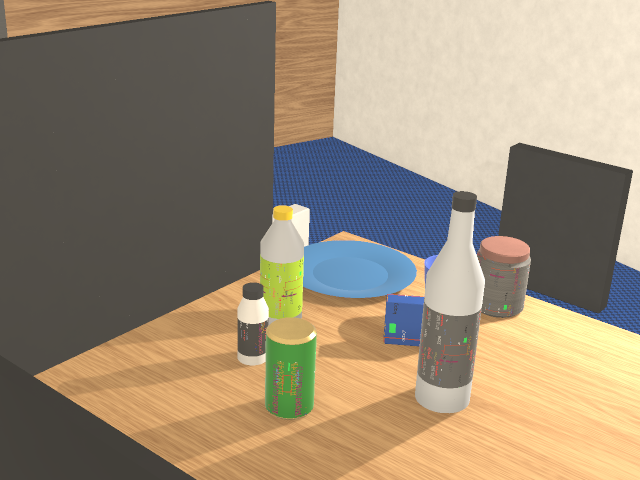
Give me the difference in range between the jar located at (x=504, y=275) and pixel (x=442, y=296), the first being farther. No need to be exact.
0.3 m
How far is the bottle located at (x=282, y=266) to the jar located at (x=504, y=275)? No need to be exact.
0.4 m
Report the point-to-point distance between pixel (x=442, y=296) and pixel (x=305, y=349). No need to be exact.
0.2 m
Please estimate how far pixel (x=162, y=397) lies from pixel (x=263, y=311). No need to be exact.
0.2 m
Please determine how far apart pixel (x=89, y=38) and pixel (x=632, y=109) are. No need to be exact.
2.8 m
